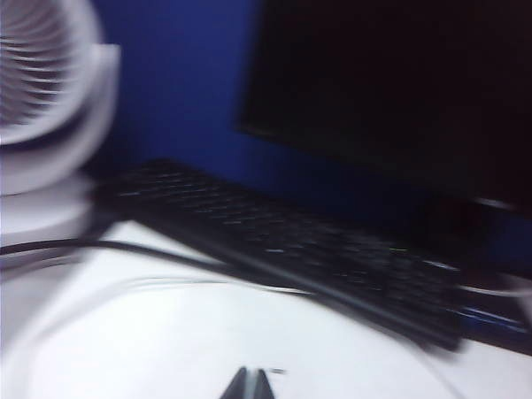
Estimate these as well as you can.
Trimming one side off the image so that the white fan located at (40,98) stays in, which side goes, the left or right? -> right
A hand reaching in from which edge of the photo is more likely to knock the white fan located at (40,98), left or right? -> left
